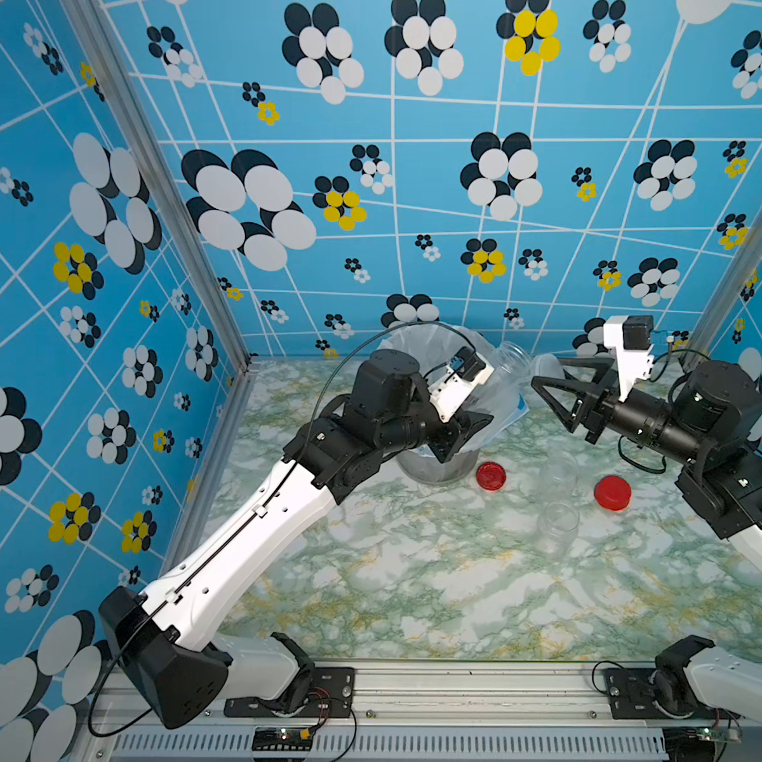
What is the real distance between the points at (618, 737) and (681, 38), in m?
1.09
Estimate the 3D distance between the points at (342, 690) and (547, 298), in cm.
90.8
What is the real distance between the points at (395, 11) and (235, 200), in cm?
45.2
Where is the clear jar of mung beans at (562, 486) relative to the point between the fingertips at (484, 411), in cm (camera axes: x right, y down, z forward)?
20.2, 16.9, 33.3
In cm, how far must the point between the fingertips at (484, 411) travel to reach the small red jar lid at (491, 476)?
37.0
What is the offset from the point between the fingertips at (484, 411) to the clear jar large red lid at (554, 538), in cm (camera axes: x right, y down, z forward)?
16.5, 25.8, 25.2
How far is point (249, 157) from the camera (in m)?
0.88
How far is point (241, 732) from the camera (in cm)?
72.4
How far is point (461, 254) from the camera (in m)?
1.04
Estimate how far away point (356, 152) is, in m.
0.87
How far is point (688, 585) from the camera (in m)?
0.86
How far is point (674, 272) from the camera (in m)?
1.07
